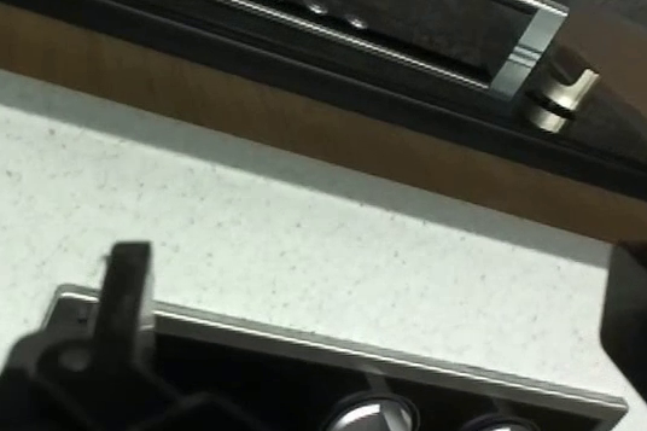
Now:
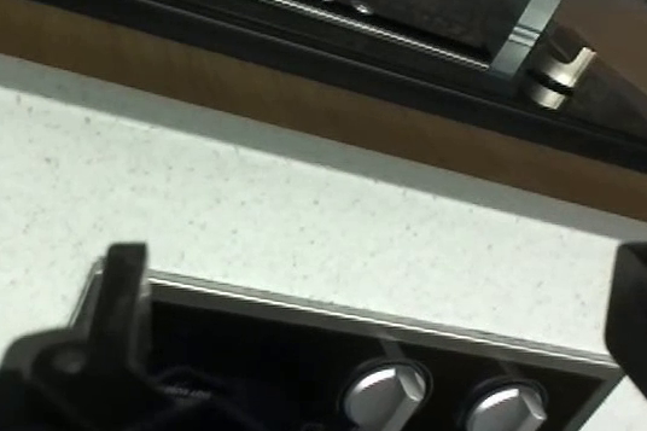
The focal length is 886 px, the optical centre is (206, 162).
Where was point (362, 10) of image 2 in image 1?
[356, 24]
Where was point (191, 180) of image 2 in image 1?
[163, 199]
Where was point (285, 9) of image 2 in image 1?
[276, 21]
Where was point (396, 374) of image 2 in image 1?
[381, 410]
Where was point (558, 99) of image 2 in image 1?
[558, 122]
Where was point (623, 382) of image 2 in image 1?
[621, 418]
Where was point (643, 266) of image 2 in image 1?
on the gripper
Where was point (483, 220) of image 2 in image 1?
[476, 249]
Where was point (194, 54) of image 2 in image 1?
[177, 66]
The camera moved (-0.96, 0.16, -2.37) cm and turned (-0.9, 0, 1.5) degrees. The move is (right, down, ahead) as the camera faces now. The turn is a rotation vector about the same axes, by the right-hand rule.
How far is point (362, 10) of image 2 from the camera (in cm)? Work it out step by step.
In image 1: (356, 24)
Lens distortion: small
Corrected for the turn = (356, 24) rotated by (0.9, 0, -1.5) degrees = (353, 6)
Disparity in x = 353 - 362 = -9 px, too small to triangulate
Depth by eye ≈ 57.0 cm
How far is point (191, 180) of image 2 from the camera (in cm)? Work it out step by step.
In image 1: (163, 199)
Lens distortion: small
Corrected for the turn = (163, 199) rotated by (0.9, 0, -1.5) degrees = (164, 186)
Disparity in x = 164 - 191 = -27 px
Pixels from centre = 164 - 206 = -42 px
Depth = (focal length * move right - pixels from centre * move ahead) / disparity = (886 * (-0.96) - (-42) * (-2.37)) / (-27) = (-850.56 - 99.54) / (-27) = -950.1 / (-27) = 35.2 cm
